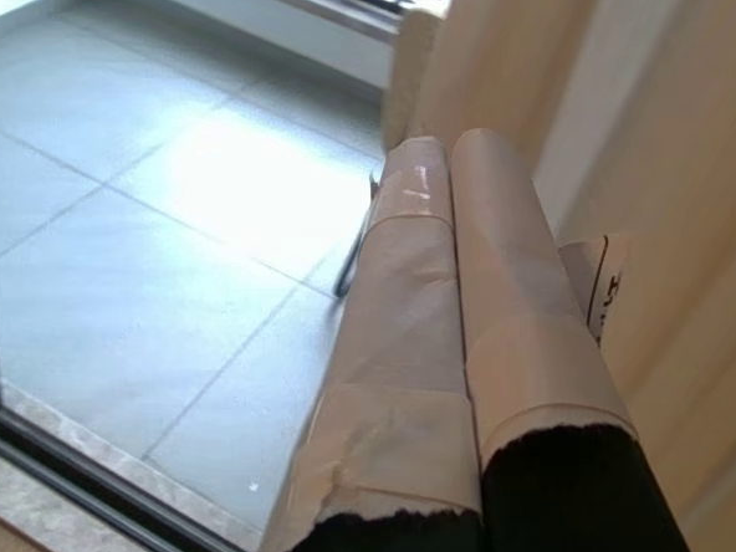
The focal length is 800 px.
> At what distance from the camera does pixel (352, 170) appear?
2.29 meters
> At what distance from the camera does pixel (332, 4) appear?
2.46 meters
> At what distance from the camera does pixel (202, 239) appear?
2.02 meters
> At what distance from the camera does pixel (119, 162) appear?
2.16 meters
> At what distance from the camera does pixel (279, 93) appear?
2.51 meters
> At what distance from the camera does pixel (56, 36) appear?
2.54 meters
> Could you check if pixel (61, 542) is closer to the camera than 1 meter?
no
